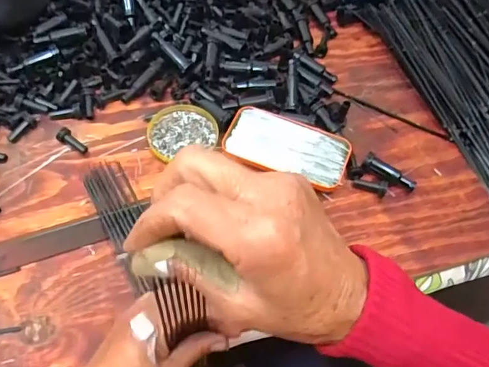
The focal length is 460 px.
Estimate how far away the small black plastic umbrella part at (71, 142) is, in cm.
54.6
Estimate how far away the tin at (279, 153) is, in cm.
55.6
